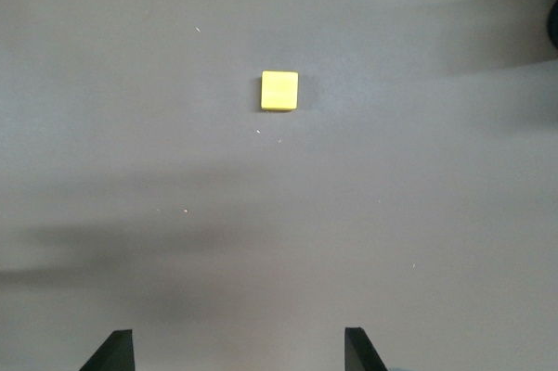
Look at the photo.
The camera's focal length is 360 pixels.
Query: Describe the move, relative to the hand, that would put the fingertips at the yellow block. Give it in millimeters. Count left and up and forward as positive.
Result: [-38, 179, 358]
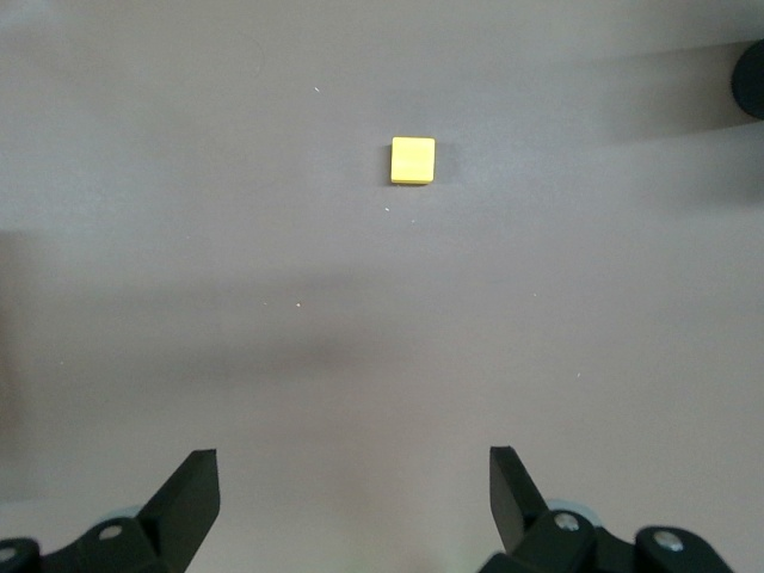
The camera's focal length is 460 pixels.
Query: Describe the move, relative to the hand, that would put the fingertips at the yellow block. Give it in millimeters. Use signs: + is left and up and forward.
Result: [-50, 163, 399]
